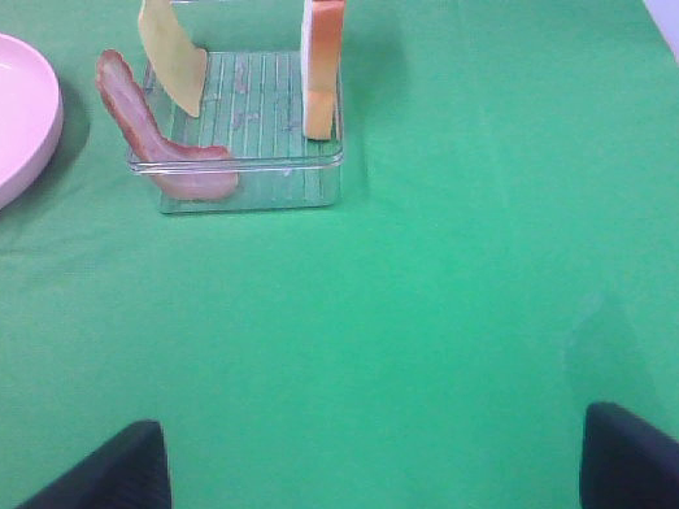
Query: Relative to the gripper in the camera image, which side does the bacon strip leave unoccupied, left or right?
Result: right
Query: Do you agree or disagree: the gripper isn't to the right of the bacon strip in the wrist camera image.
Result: disagree
